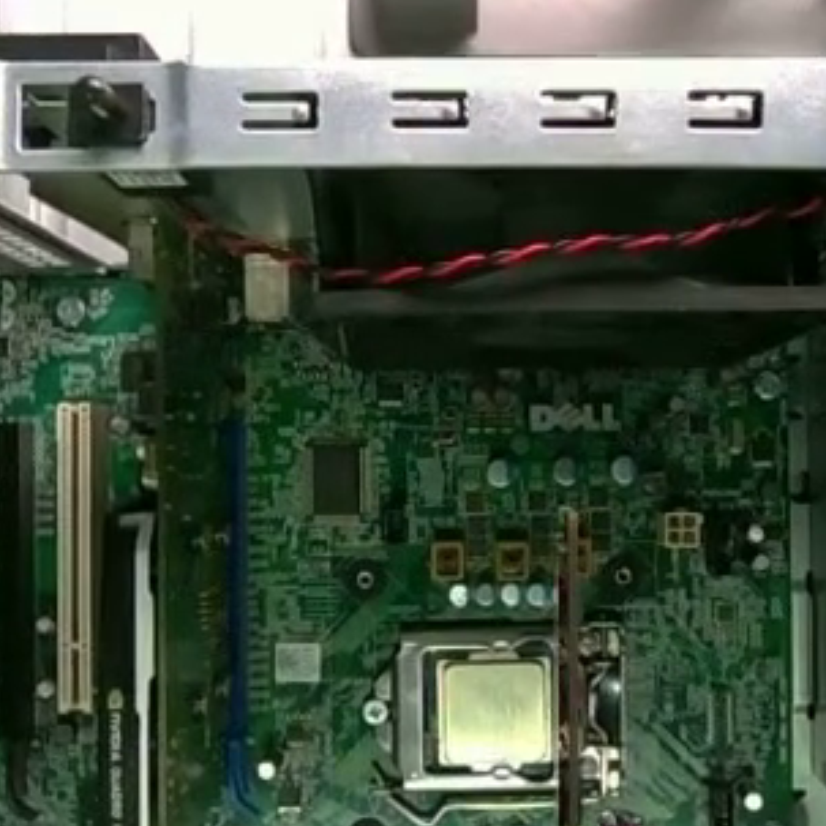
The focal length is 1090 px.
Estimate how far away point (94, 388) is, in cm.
31.2
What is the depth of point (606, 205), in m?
0.172
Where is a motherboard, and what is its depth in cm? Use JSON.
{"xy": [257, 568], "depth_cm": 31.3}
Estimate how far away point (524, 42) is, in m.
0.328
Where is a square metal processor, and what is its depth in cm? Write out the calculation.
Position in the image: (494, 699)
Opposite edges: (494, 658), (494, 767)
Apparent size = 767 - 658 = 109 px
True size ≈ 3.1 cm
Distance = focal length * true size / apparent size = 1090 * 3.1 / 109 = 31.0 cm
